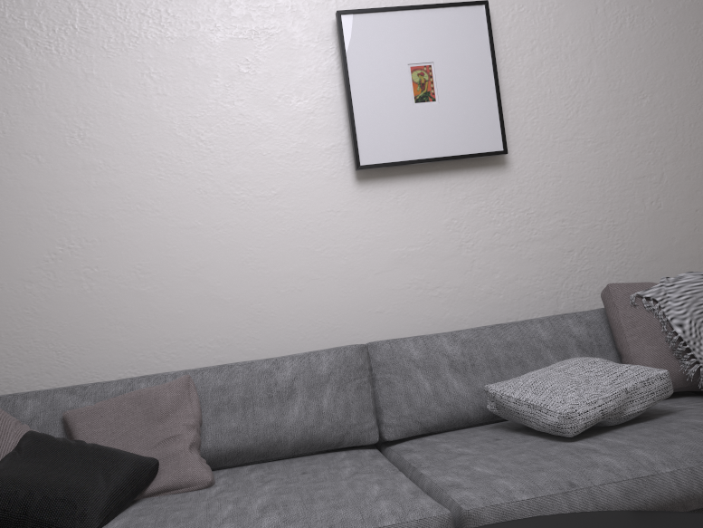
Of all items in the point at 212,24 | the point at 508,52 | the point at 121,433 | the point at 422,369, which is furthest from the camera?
the point at 508,52

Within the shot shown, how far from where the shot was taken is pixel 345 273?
2924mm

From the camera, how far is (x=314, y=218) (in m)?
2.91

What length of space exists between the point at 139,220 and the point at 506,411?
140 centimetres

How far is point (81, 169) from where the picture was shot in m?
2.77

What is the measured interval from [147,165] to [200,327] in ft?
1.96

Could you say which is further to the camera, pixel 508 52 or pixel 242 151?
pixel 508 52

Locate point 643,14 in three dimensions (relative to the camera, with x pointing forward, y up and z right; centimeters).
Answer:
(317, 98, 115)

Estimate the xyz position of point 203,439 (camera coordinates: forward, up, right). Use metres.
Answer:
(2.42, -0.53, -0.45)

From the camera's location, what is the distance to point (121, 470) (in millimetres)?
2080

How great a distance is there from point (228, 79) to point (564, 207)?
1349 millimetres

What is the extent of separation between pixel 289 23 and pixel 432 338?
1249mm

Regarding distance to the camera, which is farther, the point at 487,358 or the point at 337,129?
the point at 337,129

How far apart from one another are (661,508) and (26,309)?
2.06m

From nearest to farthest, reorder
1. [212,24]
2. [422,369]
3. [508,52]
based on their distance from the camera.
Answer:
[422,369] → [212,24] → [508,52]

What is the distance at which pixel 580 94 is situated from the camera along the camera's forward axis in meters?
3.11

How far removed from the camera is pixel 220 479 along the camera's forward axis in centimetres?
228

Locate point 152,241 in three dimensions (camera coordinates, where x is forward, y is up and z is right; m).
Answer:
(2.81, 0.08, -0.70)

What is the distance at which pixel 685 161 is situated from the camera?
318 centimetres

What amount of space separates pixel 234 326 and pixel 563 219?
1.31 meters

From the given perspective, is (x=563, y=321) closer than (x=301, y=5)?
Yes

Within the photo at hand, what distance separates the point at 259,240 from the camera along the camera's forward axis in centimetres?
287

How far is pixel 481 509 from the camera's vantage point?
1792 mm
